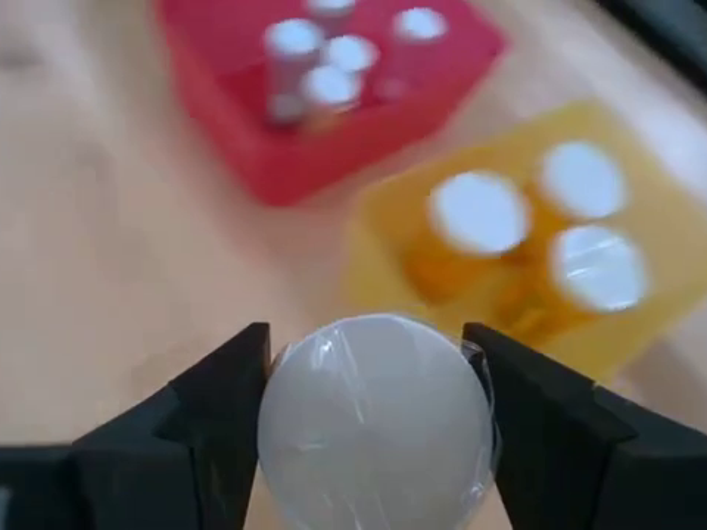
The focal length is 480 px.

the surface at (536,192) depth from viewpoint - 262 millimeters.
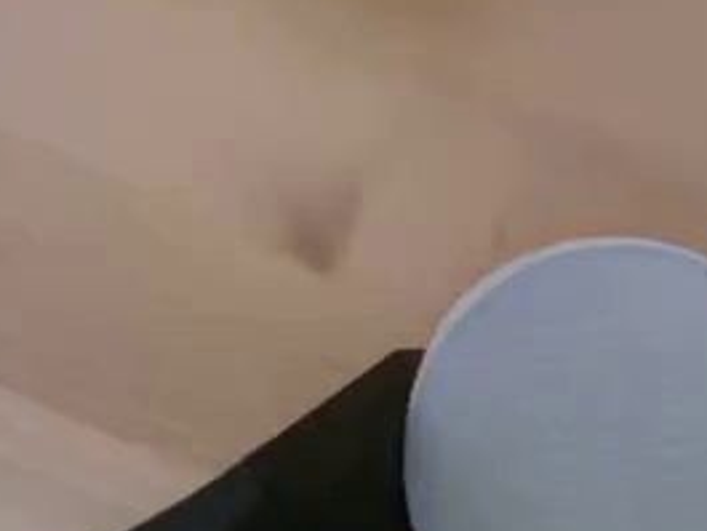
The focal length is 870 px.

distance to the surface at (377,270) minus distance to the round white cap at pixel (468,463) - 88 millimeters.
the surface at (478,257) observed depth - 174 millimeters.
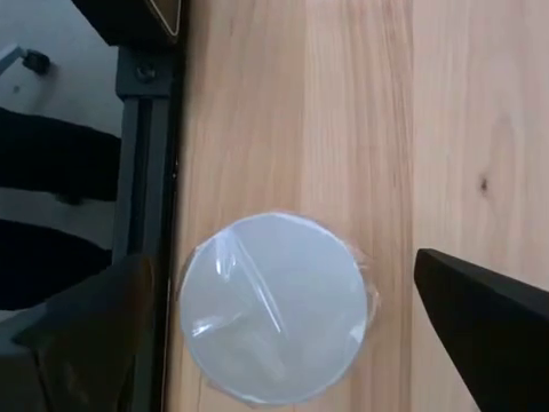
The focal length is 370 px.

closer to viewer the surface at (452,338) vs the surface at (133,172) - The surface at (452,338).
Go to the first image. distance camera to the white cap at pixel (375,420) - 90 millimeters.
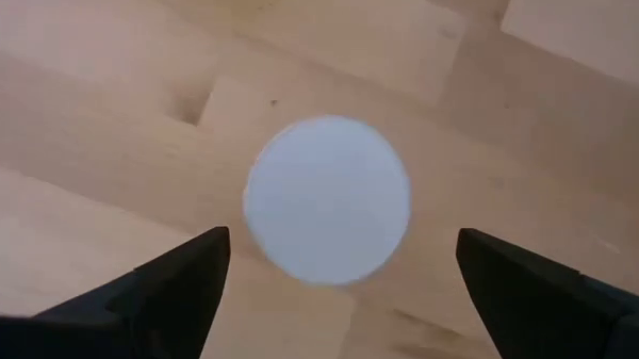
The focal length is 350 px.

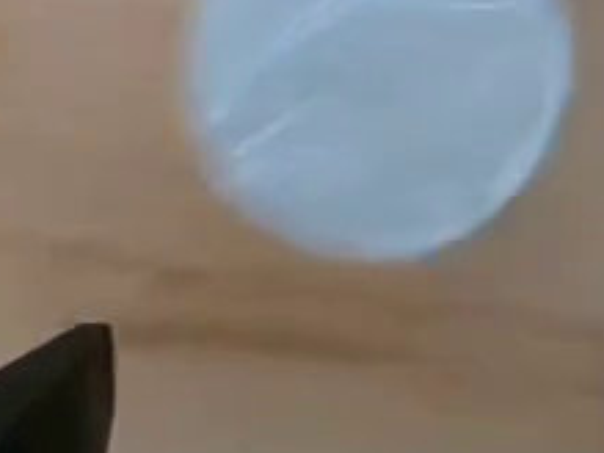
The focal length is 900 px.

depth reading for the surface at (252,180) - 102 millimeters.
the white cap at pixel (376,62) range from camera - 100 millimeters.
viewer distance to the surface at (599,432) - 178 millimeters.
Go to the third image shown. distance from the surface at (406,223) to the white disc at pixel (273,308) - 90 millimeters.
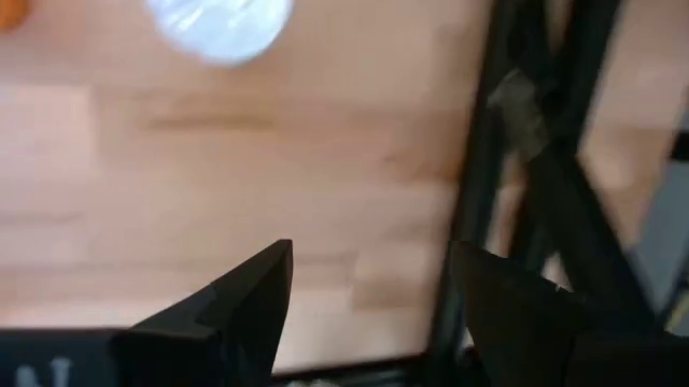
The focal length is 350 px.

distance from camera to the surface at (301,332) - 236 millimeters.
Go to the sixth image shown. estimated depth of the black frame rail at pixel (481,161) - 213 millimeters.
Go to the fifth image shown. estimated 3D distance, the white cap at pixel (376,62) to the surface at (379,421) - 94 millimeters.
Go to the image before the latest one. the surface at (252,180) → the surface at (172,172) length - 67 millimeters.
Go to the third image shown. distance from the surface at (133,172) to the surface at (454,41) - 147 millimeters.
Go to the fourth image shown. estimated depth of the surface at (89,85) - 150 millimeters.
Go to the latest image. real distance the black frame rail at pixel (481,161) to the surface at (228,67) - 154 millimeters.
